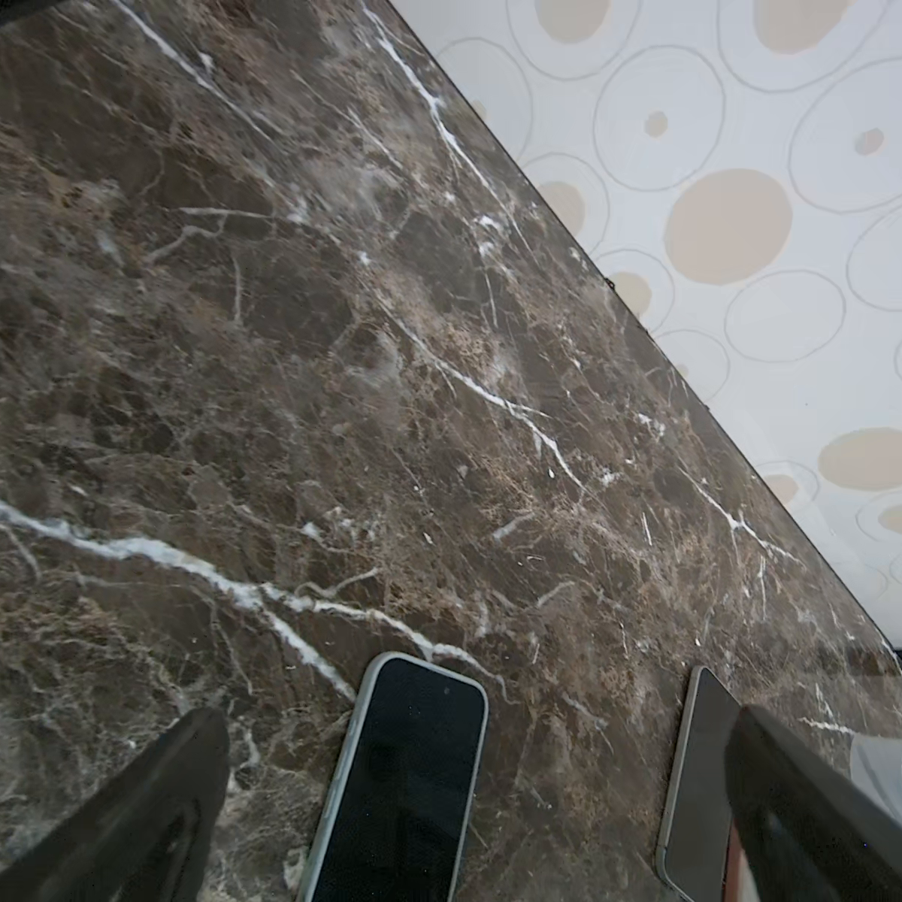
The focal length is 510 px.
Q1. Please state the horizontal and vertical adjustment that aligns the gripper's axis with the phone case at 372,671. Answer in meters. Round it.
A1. left: 0.05, down: 0.11

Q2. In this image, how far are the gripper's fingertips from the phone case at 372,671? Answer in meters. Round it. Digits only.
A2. 0.16

